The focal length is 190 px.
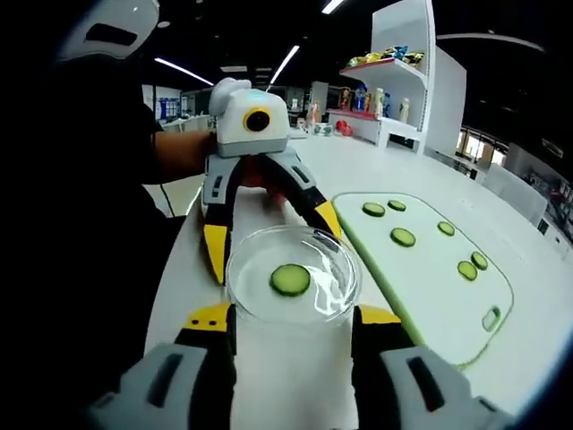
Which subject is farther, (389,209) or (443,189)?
(443,189)

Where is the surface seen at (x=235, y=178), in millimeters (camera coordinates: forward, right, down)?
(188, -64, -39)

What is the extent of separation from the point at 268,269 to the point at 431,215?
27.5 cm

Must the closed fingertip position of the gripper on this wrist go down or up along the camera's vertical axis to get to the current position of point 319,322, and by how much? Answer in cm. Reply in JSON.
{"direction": "down", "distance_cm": 1.9}

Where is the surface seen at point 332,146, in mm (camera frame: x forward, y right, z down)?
(697, 139, -272)

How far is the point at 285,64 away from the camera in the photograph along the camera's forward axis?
14.709ft

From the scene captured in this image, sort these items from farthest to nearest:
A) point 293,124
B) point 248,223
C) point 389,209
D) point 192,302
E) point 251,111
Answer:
point 293,124
point 389,209
point 248,223
point 251,111
point 192,302

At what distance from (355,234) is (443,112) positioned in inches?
122.38

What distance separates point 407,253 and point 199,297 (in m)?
0.209

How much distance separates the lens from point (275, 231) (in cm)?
16.9

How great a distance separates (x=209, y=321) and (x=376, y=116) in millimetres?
1068

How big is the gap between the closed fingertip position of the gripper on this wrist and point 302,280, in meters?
0.016

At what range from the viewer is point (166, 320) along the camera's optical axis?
0.102m

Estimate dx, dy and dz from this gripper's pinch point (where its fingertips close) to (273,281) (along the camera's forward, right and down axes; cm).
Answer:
(1.3, -3.0, -0.4)

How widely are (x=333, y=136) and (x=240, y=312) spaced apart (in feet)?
3.420

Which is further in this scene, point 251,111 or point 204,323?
point 251,111

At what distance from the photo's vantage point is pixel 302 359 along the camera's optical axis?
9.5cm

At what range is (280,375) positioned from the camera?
0.084 m

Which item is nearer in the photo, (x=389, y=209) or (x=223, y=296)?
(x=223, y=296)

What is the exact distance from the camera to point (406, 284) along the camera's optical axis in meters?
0.143

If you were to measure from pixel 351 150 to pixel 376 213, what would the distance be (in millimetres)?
491

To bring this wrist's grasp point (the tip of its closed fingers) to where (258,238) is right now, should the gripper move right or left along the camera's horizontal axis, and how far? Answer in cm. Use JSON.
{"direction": "left", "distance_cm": 4.5}

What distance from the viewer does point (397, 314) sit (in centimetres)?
12.2

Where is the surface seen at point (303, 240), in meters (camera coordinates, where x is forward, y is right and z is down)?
(0.175, 0.005, 0.023)

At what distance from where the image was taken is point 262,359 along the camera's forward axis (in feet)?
0.305

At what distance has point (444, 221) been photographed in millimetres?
247

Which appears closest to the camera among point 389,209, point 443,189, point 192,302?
point 192,302
